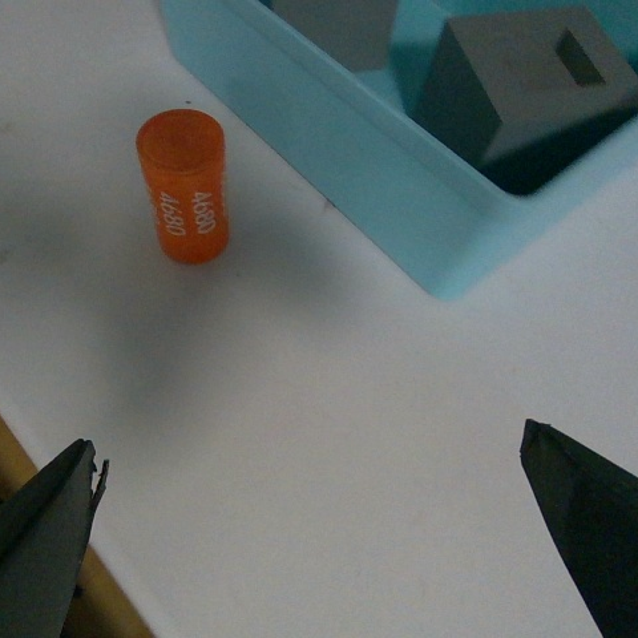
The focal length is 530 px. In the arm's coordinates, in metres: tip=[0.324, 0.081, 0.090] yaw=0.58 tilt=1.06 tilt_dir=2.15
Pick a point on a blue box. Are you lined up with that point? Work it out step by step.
Blue box: pixel (340, 125)
Spot straight below the gripper: (255, 559)
Error right in the picture ≈ 0.043 m
Error up in the picture ≈ 0.208 m
Picture right, in the arm's axes = (cos(yaw), sin(yaw)) = (cos(0.58), sin(0.58)) = (0.836, 0.548)
Picture up, in the arm's axes = (-sin(yaw), cos(yaw)) = (-0.548, 0.836)
Move = error right * picture right + error up * picture up = 0.043 * (0.836, 0.548) + 0.208 * (-0.548, 0.836) = (-0.078, 0.197) m
Goal = tip + move = (0.324, 0.081) + (-0.078, 0.197) = (0.246, 0.278) m
Distance to move = sqrt((-0.078)^2 + 0.197^2) = 0.212 m
Lined up (within 0.02 m)? 0.212 >= 0.02, so no
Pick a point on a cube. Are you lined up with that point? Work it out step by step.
Cube: pixel (527, 89)
Spot straight below the gripper: (255, 559)
Error right in the picture ≈ 0.147 m
Error up in the picture ≈ 0.229 m
Picture right, in the arm's axes = (cos(yaw), sin(yaw)) = (cos(0.58), sin(0.58)) = (0.836, 0.548)
Picture up, in the arm's axes = (-sin(yaw), cos(yaw)) = (-0.548, 0.836)
Move = error right * picture right + error up * picture up = 0.147 * (0.836, 0.548) + 0.229 * (-0.548, 0.836) = (-0.003, 0.272) m
Goal = tip + move = (0.324, 0.081) + (-0.003, 0.272) = (0.321, 0.353) m
Distance to move = sqrt((-0.003)^2 + 0.272^2) = 0.272 m
Lined up (within 0.02 m)? 0.272 >= 0.02, so no
